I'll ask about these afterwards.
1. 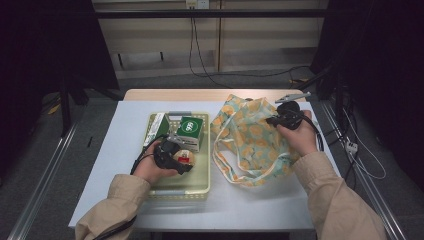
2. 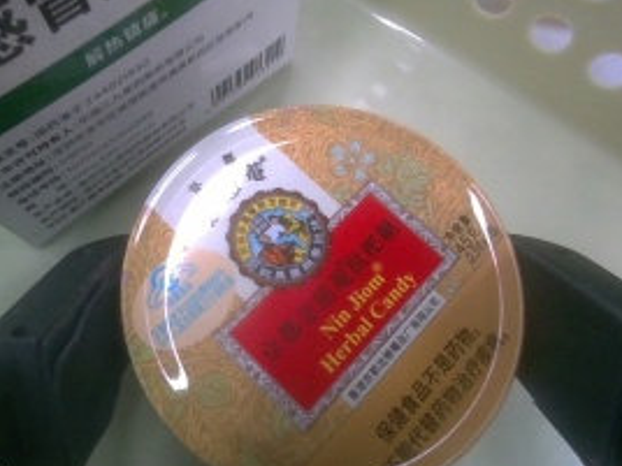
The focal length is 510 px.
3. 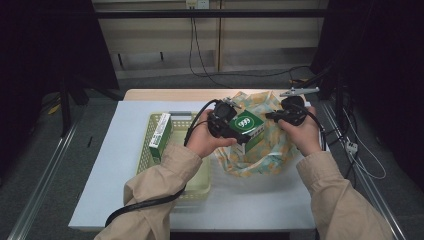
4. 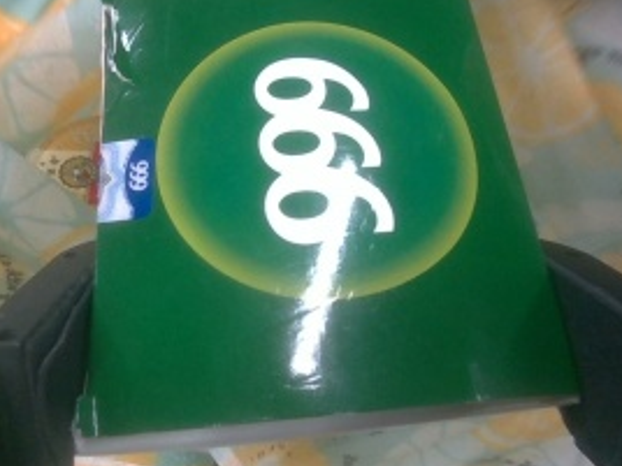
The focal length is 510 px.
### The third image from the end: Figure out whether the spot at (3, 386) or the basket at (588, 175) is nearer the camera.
The spot at (3, 386)

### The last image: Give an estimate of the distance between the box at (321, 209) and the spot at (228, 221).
0.5 inches

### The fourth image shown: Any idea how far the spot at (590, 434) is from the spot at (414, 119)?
2.1 inches

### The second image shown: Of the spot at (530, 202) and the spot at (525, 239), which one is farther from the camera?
The spot at (530, 202)

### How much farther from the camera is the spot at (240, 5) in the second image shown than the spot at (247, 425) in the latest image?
1.1 inches

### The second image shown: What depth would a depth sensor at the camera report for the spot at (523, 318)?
3.1 inches

